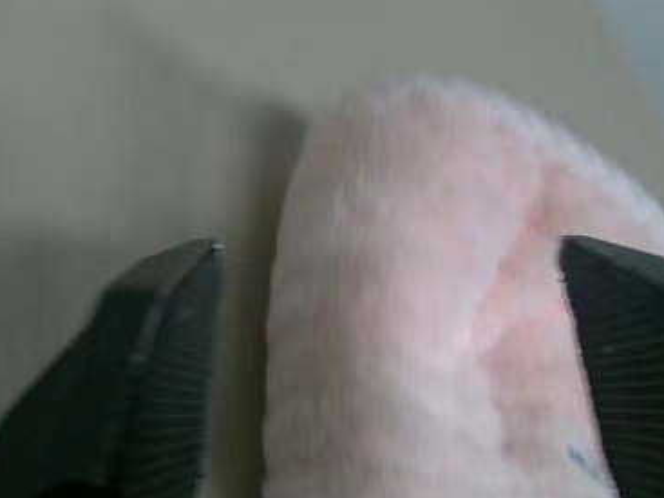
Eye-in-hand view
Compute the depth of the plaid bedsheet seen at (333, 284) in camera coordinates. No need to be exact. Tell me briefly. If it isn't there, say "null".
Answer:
null
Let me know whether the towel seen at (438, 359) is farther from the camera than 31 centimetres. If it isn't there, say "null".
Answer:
no
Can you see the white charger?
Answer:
no
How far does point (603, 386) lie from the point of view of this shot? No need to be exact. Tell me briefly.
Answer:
From the viewpoint of this photo, point (603, 386) is 9 centimetres away.
